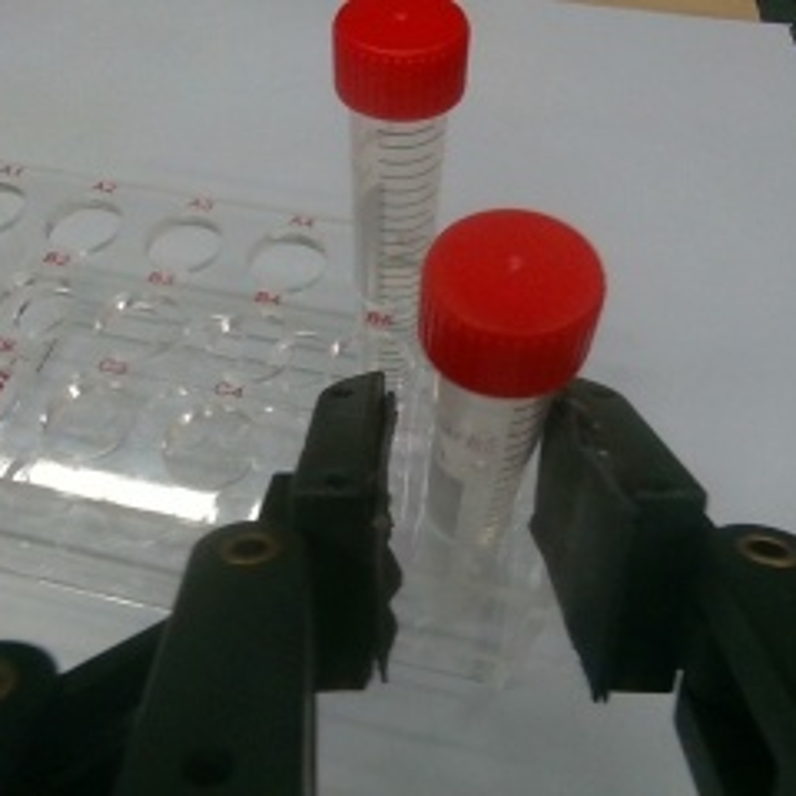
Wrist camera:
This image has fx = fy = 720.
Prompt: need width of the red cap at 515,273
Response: 0.6 in

